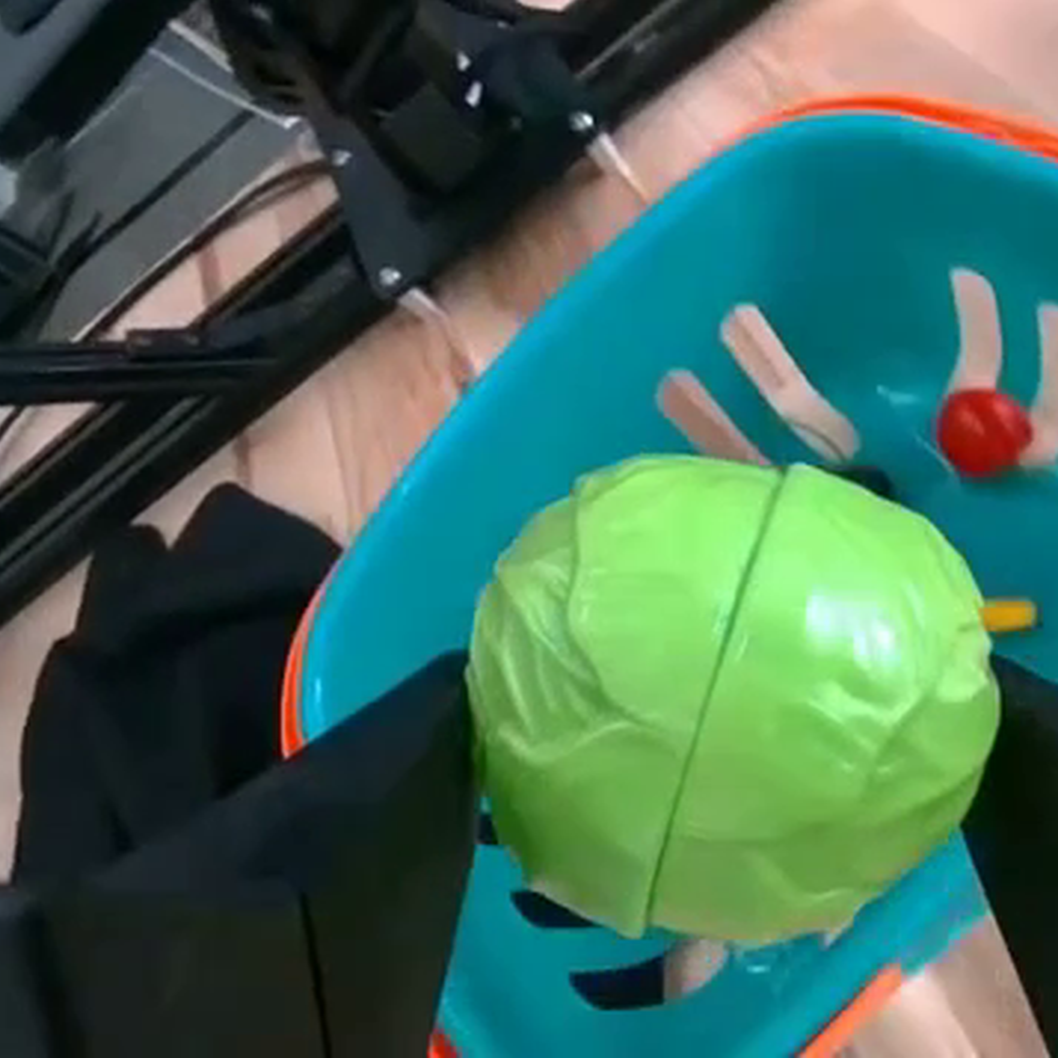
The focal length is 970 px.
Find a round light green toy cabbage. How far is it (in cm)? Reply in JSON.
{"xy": [730, 674], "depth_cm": 8.0}
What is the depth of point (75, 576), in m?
0.483
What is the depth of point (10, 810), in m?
0.433
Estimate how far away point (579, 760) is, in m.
0.083
